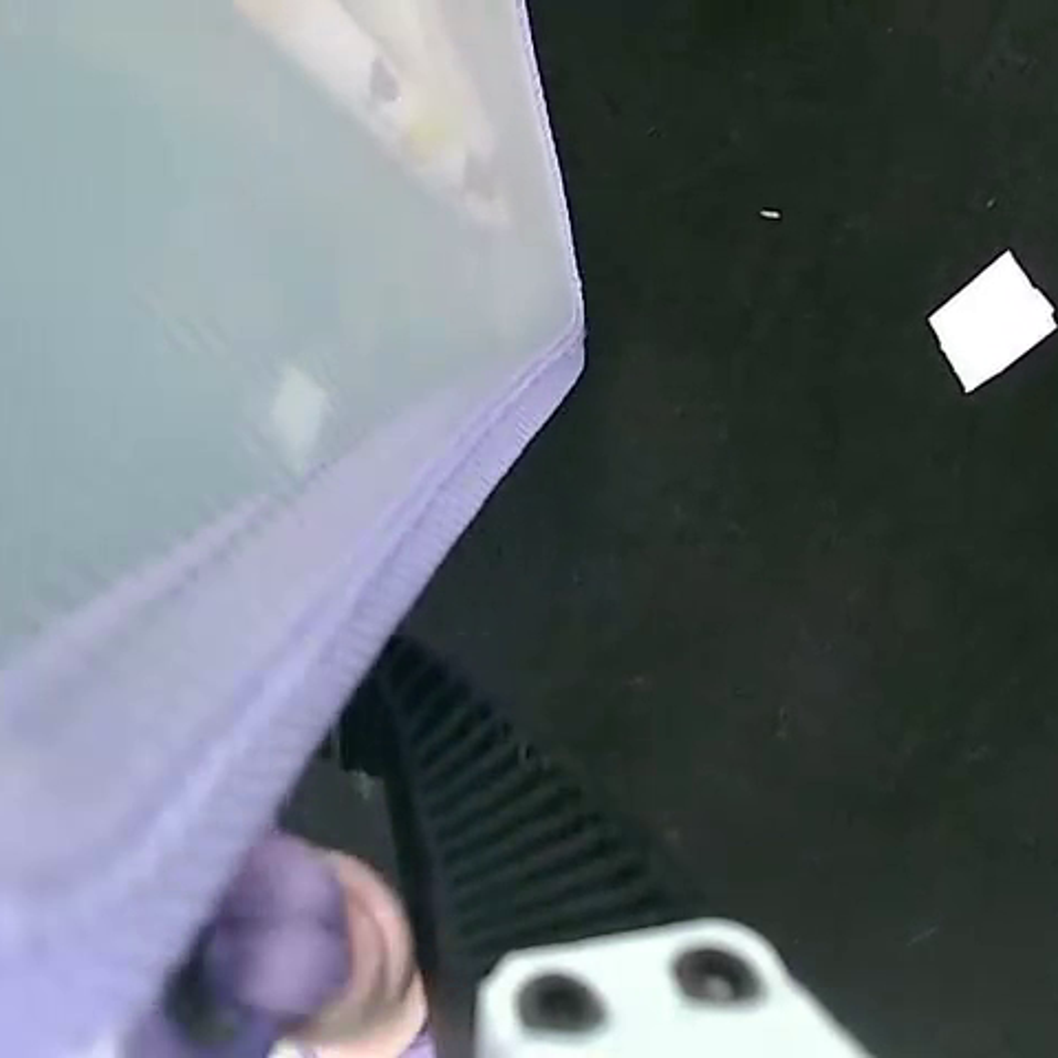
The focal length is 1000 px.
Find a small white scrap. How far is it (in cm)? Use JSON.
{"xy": [995, 320], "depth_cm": 23.1}
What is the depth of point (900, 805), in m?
0.265
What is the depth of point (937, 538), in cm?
24.5
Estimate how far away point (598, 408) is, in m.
0.237
